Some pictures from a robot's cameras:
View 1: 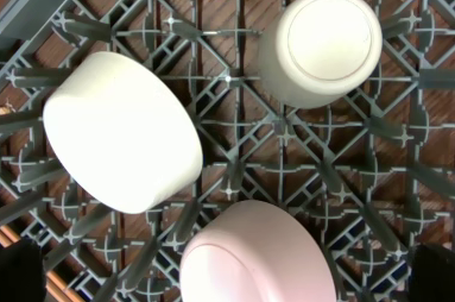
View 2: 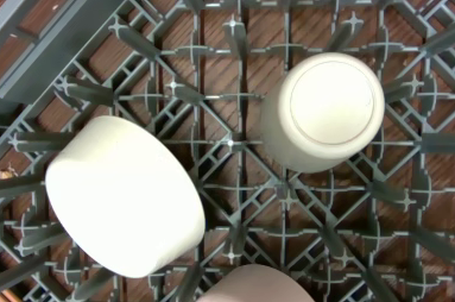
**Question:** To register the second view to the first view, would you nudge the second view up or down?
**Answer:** up

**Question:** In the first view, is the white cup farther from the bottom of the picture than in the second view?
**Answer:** yes

